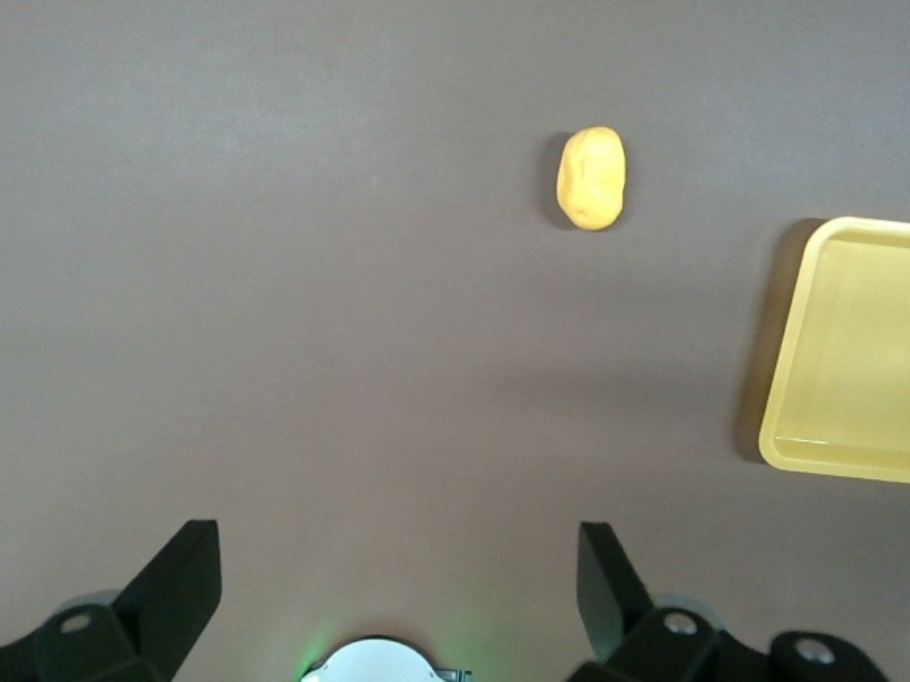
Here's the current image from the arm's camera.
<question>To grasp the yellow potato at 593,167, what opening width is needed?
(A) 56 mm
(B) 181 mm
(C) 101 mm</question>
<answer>(A) 56 mm</answer>
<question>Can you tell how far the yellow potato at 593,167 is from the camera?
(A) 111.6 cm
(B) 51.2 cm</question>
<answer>(B) 51.2 cm</answer>
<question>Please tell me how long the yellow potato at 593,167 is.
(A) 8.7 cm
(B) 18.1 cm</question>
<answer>(A) 8.7 cm</answer>
